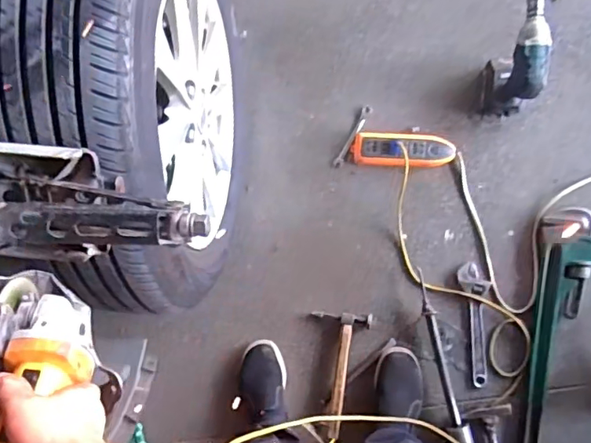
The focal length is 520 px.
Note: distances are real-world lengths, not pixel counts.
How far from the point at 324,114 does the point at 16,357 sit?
0.94 meters

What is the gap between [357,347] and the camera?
3.927ft

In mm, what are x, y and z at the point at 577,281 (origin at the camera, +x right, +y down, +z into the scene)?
(635, 137, 1158)

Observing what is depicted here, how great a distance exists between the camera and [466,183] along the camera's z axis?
1.24 metres

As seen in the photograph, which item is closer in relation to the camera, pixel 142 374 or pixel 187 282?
pixel 187 282

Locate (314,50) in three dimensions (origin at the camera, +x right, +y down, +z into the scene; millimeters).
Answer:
(44, -392, 1272)

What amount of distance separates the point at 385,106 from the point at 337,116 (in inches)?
4.47

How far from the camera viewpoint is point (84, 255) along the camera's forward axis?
645mm

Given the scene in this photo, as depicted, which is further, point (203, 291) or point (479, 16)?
point (479, 16)

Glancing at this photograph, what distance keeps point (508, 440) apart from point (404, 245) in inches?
20.42

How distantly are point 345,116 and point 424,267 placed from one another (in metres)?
0.40

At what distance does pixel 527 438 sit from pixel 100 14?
3.908 feet

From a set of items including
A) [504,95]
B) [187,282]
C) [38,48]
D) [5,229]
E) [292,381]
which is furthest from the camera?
[292,381]

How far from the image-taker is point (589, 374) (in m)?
1.18

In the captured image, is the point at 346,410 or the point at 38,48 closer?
the point at 38,48

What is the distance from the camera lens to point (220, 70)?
3.695 feet

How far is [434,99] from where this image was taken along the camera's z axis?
4.103 feet

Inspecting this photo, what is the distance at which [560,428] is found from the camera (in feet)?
3.76

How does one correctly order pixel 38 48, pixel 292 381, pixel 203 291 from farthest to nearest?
1. pixel 292 381
2. pixel 203 291
3. pixel 38 48

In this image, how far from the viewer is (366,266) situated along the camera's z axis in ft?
4.06

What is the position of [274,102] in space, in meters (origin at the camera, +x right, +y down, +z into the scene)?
(-0.050, -0.277, 1.283)

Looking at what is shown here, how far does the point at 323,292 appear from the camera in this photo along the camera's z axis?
1.24m

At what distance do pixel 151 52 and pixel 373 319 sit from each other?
2.507 ft
